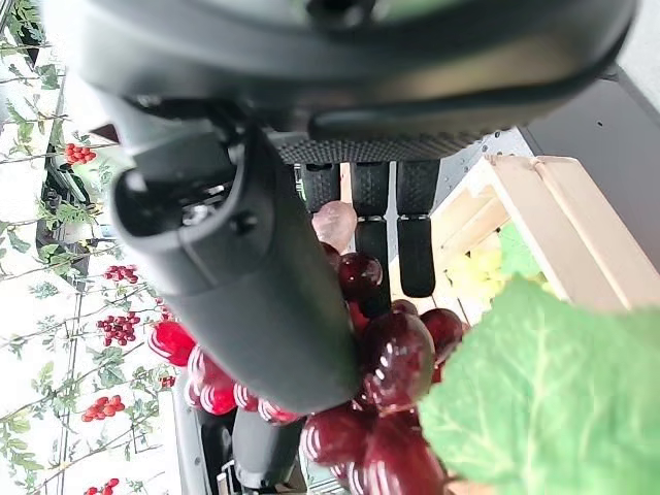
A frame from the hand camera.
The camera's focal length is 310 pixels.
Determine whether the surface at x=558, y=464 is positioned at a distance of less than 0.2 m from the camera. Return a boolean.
true

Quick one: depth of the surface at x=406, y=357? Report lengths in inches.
3.6 in

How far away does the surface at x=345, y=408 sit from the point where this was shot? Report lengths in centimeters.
10.4 cm

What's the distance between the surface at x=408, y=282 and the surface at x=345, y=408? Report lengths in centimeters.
7.4 cm

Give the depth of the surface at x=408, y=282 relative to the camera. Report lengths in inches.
6.1 in

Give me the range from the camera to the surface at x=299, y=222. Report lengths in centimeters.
6.2 cm

